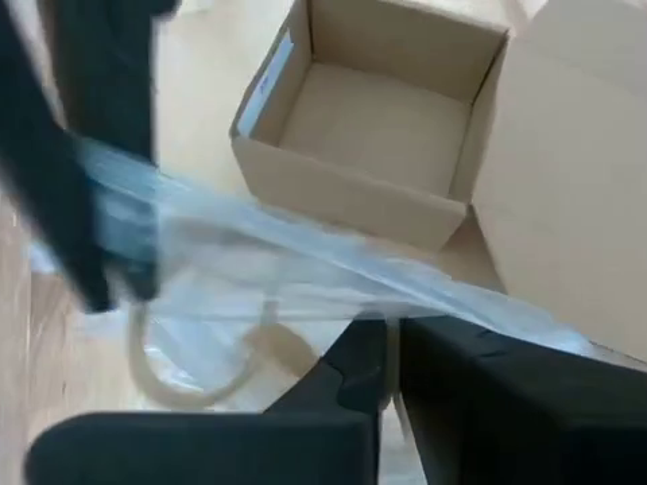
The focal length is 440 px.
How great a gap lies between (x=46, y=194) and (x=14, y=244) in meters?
0.211

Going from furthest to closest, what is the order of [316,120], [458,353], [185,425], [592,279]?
[316,120] → [592,279] → [458,353] → [185,425]

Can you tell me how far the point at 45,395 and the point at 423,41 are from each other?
0.839 feet

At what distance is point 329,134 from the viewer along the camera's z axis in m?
0.249

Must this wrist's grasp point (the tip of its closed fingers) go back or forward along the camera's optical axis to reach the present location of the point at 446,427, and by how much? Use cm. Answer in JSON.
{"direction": "back", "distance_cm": 4.2}

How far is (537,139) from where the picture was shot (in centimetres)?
23.2

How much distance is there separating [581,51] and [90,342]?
1.049 ft

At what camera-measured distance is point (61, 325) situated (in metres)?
0.216

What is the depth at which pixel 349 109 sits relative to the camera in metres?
0.254

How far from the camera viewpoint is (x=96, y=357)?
21.0 cm

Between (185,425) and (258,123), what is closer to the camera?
(185,425)

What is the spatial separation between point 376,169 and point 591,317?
0.428ft

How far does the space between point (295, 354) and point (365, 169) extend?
106mm

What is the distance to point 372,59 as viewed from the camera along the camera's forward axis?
25.4 cm

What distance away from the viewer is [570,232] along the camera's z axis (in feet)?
0.706

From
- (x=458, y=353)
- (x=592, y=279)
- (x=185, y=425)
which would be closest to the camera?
(x=185, y=425)

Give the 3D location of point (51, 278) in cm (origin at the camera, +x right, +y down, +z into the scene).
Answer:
(-13.6, 1.8, 22.6)

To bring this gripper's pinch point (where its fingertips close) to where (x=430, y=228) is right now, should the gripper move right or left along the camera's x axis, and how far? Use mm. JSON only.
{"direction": "right", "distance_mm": 35}

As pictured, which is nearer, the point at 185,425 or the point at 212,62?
the point at 185,425

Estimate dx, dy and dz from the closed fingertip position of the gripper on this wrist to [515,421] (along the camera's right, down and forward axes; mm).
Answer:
(4, 0, -63)

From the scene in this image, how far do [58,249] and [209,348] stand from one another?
0.509ft

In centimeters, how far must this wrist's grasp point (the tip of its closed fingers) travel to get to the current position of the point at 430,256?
12.3

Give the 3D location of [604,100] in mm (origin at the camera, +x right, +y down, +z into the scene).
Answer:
(164, -83, 245)

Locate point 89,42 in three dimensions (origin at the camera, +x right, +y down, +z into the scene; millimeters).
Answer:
(-33, -29, 64)

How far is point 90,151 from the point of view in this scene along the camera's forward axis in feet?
0.213

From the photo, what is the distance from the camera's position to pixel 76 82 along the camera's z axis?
2.47 inches
